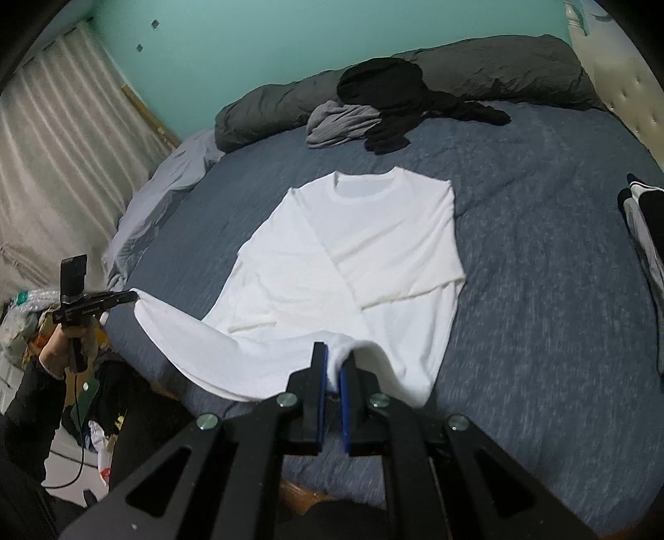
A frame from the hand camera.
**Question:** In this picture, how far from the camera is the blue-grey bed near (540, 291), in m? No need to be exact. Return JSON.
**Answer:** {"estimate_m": 0.29}

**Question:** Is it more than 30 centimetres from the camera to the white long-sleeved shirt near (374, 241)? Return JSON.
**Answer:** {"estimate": true}

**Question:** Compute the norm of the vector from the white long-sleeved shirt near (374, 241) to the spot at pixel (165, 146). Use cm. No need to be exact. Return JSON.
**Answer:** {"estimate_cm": 210}

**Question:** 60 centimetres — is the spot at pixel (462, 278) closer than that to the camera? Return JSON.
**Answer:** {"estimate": true}

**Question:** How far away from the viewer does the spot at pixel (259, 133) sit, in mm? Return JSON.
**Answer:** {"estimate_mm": 1047}

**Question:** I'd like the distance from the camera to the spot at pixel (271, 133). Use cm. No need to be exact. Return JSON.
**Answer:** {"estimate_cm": 104}

